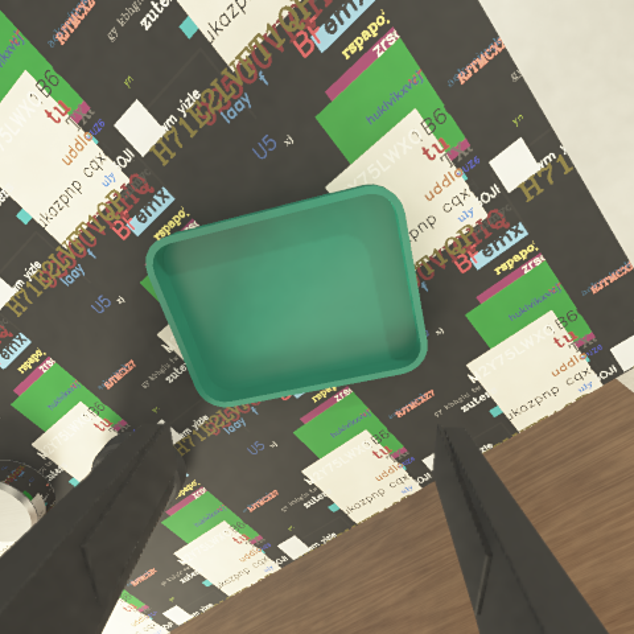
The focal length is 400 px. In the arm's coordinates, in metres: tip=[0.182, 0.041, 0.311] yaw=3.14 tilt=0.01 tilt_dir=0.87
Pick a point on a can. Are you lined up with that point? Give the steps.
Can: at (3, 499)
Going straight down, the gripper lands at: (330, 259)
Offset right in the image ~ -0.324 m
Offset up in the image ~ -0.236 m
Image right, in the arm's axes = (cos(yaw), sin(yaw)) = (cos(3.14), sin(3.14)) = (-1.000, 0.002)
Image up, in the arm's axes = (-sin(yaw), cos(yaw)) = (-0.002, -1.000)
Move = offset right * image right + offset up * image up = -0.324 * (-1.000, 0.002) + (-0.236) * (-0.002, -1.000) = (0.324, 0.235) m
Target = tip + move = (0.182, 0.041) + (0.324, 0.235) = (0.506, 0.276) m
Length of the move = sqrt(0.324**2 + 0.235**2) = 0.400 m
Lined up (within 0.02 m)? 0.400 >= 0.02, so no
